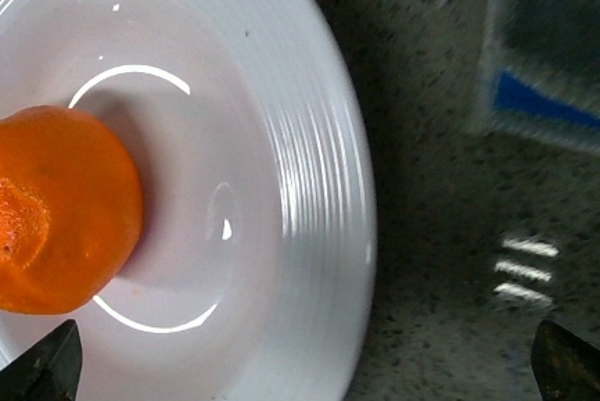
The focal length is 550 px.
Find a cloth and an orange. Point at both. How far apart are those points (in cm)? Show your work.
Cloth: pixel (584, 9), depth ≈ 11.9 cm
Orange: pixel (35, 211), depth ≈ 16.9 cm
Offset across the image ≈ 14.5 cm
Depth offset = 16.9 − 11.9 = 5.0 cm
Distance = √(offset across the image² + depth offset²) = √(14.5² + 5.0²) = 15.3 cm
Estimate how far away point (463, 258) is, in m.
0.155
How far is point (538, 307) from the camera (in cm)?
14.6
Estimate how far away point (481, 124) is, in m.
0.144
